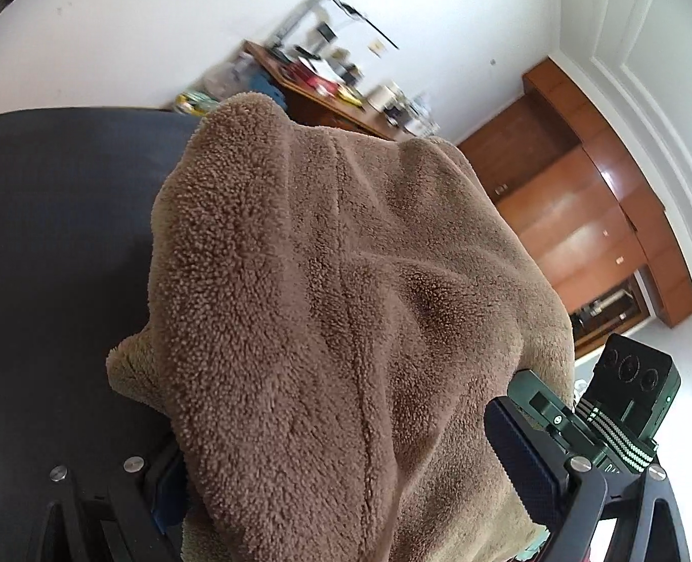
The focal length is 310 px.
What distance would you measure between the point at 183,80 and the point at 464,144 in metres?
3.366

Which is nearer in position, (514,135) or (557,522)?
(557,522)

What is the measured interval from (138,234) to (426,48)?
7.786 feet

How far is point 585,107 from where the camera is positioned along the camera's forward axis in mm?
2217

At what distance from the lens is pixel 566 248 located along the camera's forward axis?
2465 mm

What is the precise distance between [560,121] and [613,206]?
3.924ft

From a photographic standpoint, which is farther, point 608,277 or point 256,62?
point 608,277

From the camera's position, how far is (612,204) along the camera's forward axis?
2139mm

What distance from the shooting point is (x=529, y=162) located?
3011 millimetres

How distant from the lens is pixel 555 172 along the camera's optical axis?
8.036 feet

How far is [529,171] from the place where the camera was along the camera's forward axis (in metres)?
3.018

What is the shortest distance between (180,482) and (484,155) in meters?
4.045

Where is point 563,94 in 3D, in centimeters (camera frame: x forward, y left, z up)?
(233.0, -235.8, 213.6)

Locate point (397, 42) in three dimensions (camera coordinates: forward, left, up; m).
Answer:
(1.575, -0.311, 1.585)

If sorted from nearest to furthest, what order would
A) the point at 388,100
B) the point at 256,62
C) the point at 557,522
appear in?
the point at 557,522 → the point at 256,62 → the point at 388,100

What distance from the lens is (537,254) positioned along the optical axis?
2.629 metres

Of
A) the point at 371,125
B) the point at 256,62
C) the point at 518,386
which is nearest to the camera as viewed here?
the point at 518,386

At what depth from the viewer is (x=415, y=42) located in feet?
5.350

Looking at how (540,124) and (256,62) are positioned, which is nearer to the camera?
(256,62)

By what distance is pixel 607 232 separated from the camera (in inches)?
86.71

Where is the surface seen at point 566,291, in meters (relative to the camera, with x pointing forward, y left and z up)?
(2.516, -2.190, -0.064)

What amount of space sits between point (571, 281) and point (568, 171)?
43.72 inches

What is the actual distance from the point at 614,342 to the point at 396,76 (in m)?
2.342
